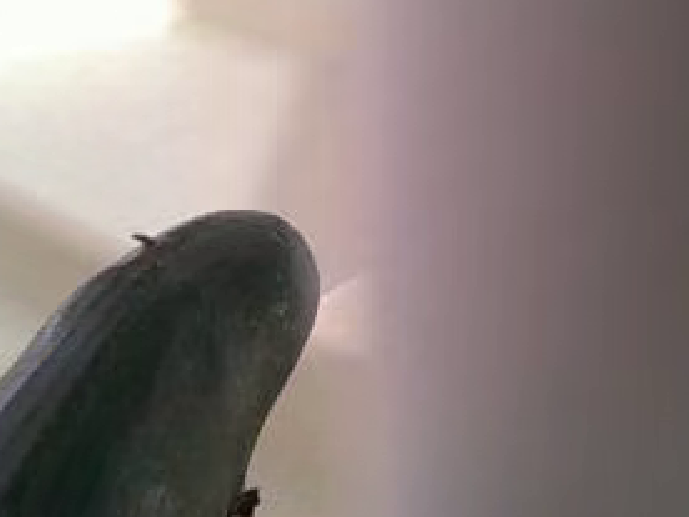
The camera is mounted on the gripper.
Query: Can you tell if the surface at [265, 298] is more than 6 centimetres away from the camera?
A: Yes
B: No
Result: A
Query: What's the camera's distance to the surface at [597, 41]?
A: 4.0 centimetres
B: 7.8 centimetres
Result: B
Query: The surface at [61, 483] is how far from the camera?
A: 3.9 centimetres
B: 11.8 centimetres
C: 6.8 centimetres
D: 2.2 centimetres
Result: C
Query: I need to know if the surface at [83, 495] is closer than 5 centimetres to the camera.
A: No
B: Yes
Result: A
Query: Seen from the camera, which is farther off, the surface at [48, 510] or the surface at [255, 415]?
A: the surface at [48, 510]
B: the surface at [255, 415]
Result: B
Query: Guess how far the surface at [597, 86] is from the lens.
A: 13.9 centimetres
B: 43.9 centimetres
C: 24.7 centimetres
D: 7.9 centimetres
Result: D
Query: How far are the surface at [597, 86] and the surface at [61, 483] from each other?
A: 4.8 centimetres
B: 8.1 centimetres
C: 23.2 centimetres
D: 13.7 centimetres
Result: A
